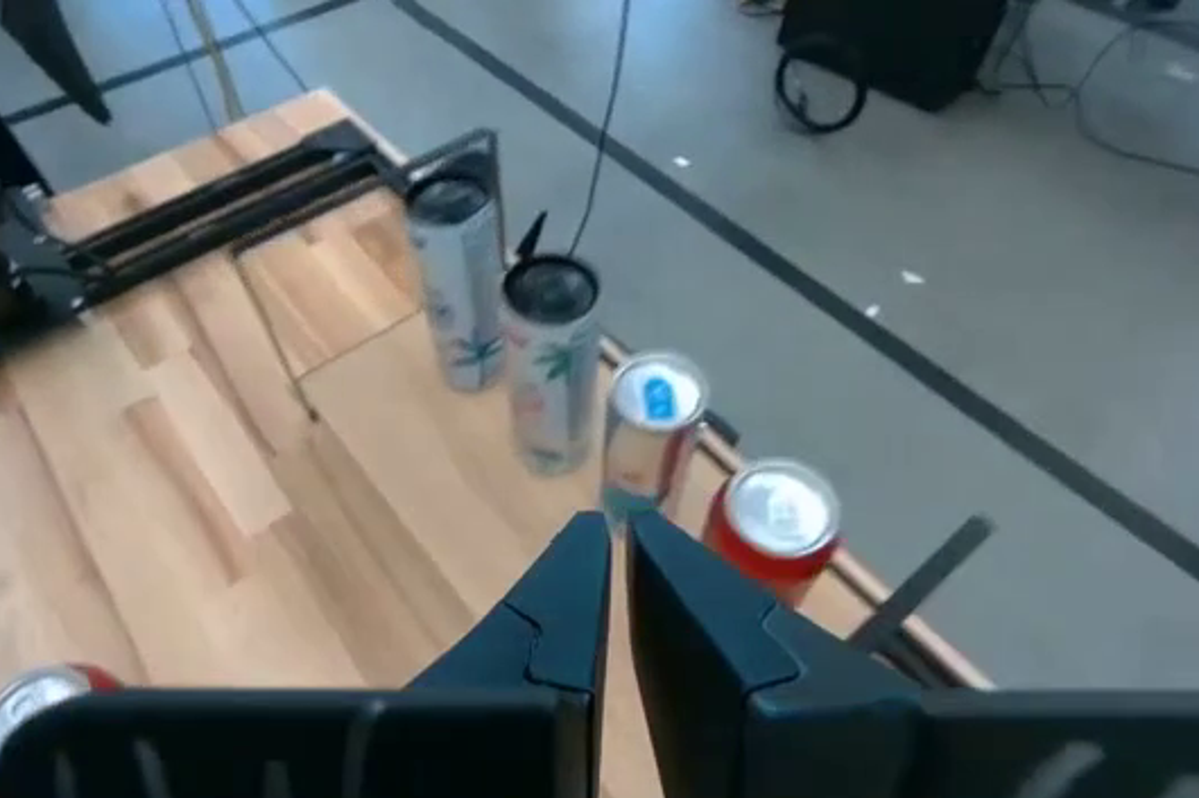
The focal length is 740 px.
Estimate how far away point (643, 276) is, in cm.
186.5
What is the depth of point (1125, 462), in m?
1.534
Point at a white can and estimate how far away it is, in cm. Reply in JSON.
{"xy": [451, 202], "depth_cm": 45.0}
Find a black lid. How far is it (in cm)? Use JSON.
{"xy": [550, 283], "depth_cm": 41.2}
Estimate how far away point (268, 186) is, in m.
0.767
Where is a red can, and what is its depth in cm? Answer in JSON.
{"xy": [32, 686], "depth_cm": 36.3}
